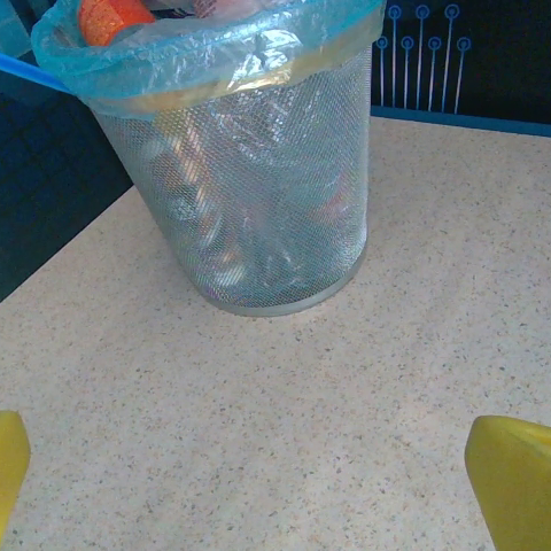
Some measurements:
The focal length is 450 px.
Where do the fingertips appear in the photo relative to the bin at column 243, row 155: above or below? Below
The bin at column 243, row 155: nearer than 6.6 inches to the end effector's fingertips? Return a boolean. False
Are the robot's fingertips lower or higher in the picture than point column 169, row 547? Higher
